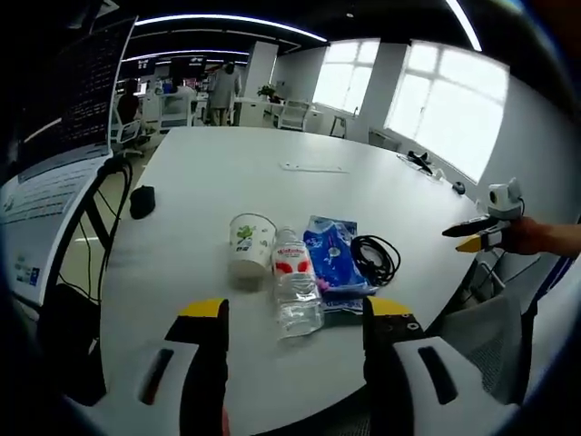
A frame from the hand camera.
the cup grip opening (meters) = 0.060
longest side of the cup (meters) = 0.094
the worktop camera range (meters) = 0.515
the flat strip range from camera (meters) = 0.674
est. distance the flat strip at pixel (313,167) to the worktop at pixel (271,182) (meters) = 0.221
